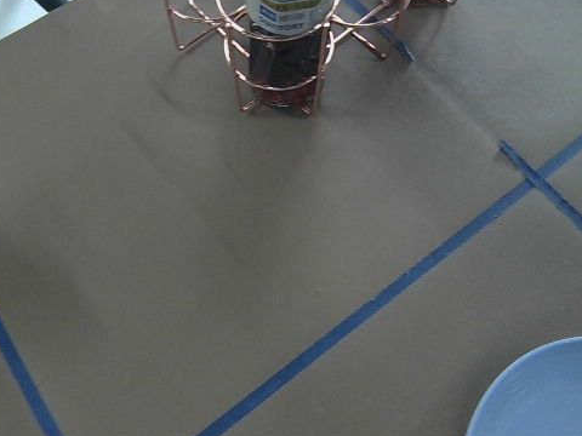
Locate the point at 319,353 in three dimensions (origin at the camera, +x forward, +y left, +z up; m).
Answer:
(0.406, -0.020, -0.096)

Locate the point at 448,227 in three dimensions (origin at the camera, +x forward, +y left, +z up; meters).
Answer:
(0.441, -0.121, -0.007)

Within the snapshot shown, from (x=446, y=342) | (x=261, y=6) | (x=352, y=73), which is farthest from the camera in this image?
(x=352, y=73)

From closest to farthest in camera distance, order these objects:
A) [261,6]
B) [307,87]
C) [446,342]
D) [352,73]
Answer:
[261,6], [446,342], [307,87], [352,73]

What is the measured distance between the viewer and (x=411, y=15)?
1.692 ft

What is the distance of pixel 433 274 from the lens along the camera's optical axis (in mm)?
428

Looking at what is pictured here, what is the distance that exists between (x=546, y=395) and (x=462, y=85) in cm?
25.6

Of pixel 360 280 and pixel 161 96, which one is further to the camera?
pixel 161 96

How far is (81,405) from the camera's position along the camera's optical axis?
391 millimetres

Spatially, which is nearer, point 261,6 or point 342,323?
point 261,6

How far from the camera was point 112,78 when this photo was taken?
0.490 m

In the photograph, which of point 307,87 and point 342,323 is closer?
point 342,323

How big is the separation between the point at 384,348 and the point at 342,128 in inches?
7.13

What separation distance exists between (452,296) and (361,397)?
3.95 inches

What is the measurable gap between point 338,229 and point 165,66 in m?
0.214

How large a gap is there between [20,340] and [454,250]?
32.8 centimetres

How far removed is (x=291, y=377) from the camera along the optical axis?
39.9 centimetres

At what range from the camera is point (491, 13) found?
516mm

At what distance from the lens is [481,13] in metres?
0.516

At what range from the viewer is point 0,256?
430 mm

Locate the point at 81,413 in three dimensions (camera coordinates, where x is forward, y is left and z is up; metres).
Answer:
(0.389, 0.144, -0.135)

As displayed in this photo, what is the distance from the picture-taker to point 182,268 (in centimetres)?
42.8

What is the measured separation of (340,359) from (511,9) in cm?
35.6
